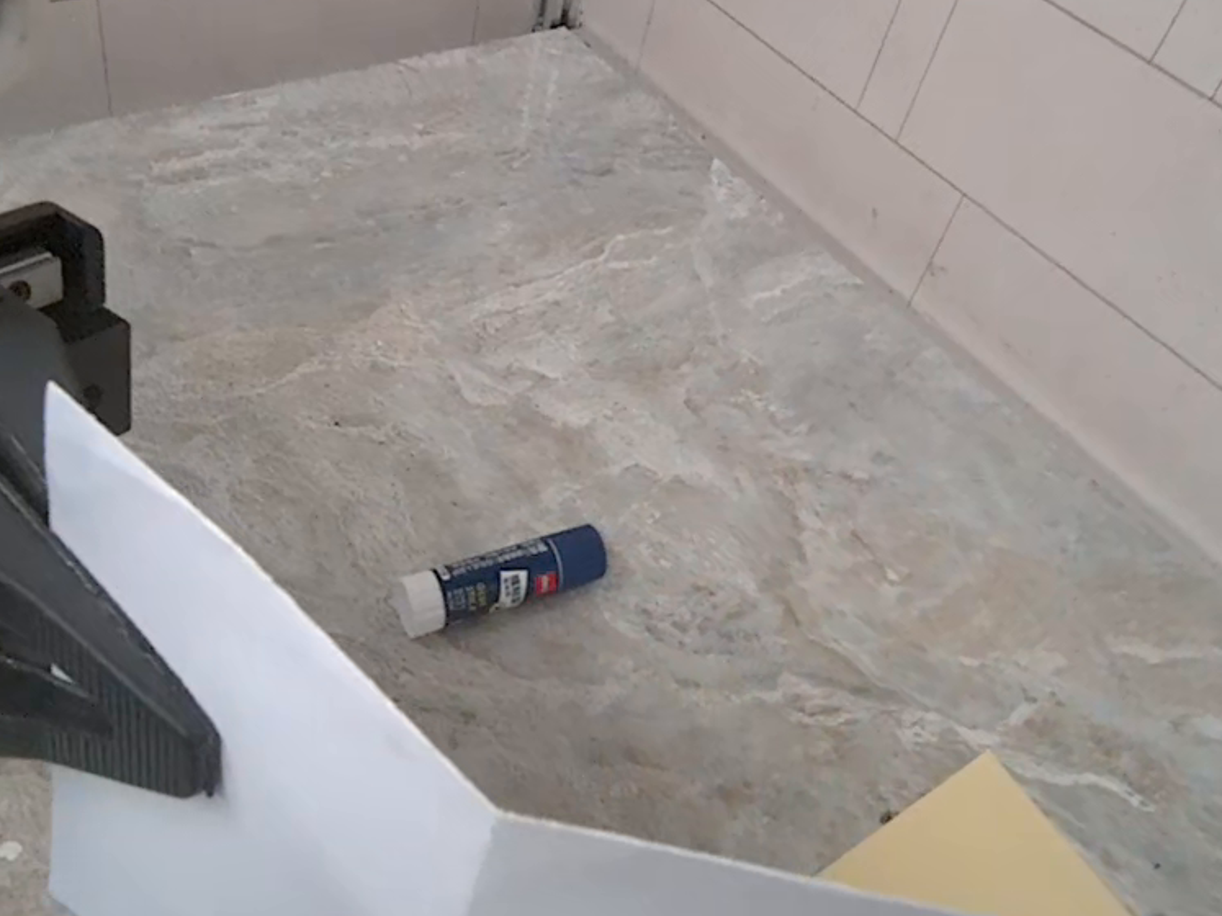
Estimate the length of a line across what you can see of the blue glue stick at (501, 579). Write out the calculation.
Actual size: about 9.8 cm
Opposite edges: (399, 609), (603, 550)
Apparent size = sqrt((603 - 399)^2 + (609 - 550)^2) = 212 px
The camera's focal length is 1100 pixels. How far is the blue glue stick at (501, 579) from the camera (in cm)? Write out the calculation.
Depth = focal length * actual size / apparent size = 1100 * 9.8 / 212 = 50.8 cm
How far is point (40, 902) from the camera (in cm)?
39.1
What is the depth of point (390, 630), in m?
0.493
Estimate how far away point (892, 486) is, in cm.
61.8
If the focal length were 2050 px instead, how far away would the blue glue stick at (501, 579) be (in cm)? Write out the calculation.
Depth = focal length * actual size / apparent size = 2050 * 9.8 / 212 = 94.8 cm
